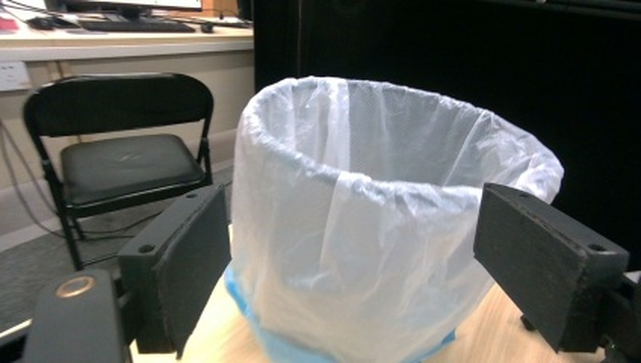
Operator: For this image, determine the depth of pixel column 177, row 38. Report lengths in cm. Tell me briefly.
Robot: I'd estimate 149cm.
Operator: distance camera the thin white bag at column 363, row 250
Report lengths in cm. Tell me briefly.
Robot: Roughly 19cm.
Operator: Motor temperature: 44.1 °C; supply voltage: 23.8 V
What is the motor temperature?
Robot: 44.1 °C
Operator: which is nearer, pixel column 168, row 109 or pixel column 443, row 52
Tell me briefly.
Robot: Pixel column 168, row 109, it seems.
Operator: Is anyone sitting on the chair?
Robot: No, the chair is empty.
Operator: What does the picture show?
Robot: A bin lined with a translucent white plastic bag stands on a light wooden surface between two dark gripper jaws, with a folding chair and a desk behind.
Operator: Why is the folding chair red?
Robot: It's black, not red.
